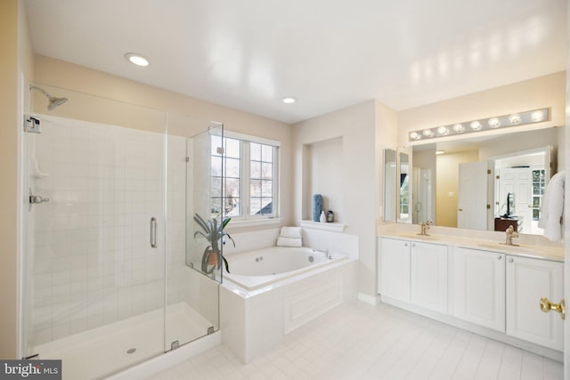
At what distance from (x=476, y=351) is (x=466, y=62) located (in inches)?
98.6

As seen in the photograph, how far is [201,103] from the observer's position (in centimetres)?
296

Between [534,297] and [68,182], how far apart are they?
4067 mm

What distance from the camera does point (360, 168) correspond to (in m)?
3.06

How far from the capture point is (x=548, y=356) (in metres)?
1.95

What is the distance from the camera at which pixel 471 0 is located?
141 cm

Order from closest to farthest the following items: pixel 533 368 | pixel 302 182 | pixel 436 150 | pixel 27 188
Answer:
pixel 27 188 → pixel 533 368 → pixel 436 150 → pixel 302 182

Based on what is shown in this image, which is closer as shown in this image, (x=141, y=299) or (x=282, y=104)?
(x=141, y=299)

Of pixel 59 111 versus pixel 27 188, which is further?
pixel 59 111

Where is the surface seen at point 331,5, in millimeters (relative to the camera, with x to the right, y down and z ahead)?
(287, -1132, 1457)

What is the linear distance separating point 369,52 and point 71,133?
8.71ft

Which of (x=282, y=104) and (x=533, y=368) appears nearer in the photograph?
(x=533, y=368)

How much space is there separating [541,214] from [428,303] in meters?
1.30

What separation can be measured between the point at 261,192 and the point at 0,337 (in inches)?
109

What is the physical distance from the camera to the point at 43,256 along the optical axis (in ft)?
6.40

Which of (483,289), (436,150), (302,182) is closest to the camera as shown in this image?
(483,289)

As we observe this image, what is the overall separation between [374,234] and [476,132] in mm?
1613

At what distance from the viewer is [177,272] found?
2.57 m

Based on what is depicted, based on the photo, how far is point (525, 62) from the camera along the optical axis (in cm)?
205

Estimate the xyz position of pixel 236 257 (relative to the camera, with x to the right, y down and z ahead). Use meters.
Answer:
(-0.63, 0.87, 3.06)

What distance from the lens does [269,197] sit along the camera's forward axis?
378cm

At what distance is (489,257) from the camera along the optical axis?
2.18 metres

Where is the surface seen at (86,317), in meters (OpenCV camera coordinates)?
(-1.80, 1.16, 2.15)
